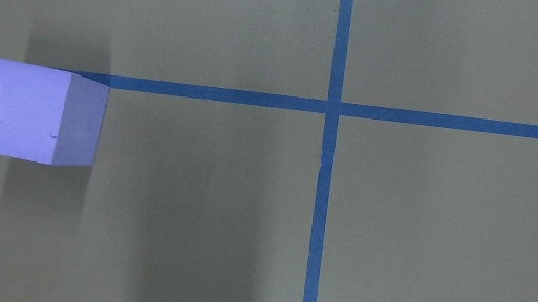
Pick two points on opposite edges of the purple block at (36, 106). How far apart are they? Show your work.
True size ~ 6.0 cm
Edge pixels: (25, 159), (45, 67)
Apparent size = sqrt((45 - 25)**2 + (159 - 67)**2) = 94 px
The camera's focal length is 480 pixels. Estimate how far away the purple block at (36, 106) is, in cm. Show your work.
Distance = focal length * true size / apparent size = 480 * 6.0 / 94 = 30.6 cm
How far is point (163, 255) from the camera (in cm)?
35.7
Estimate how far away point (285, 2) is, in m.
0.37
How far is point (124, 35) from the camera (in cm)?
37.2
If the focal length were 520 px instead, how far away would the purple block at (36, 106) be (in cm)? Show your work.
Distance = focal length * true size / apparent size = 520 * 6.0 / 94 = 33.2 cm
